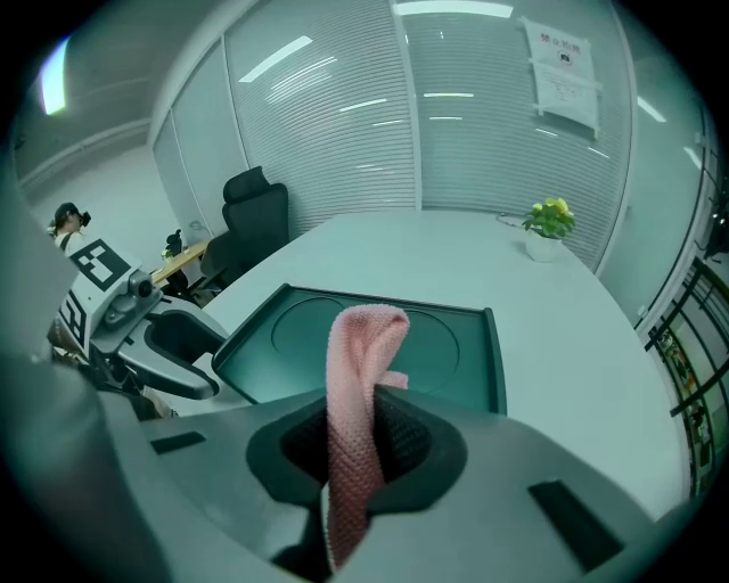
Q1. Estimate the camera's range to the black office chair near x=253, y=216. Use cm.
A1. approx. 89.2cm

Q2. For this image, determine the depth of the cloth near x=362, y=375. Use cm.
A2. approx. 9.4cm

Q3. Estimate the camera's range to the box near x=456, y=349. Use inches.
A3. approx. 4.9in

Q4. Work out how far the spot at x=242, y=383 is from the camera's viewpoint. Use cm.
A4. approx. 12.3cm

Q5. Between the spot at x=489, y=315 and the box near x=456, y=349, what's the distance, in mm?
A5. approx. 42mm

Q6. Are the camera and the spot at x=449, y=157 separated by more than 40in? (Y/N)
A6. N

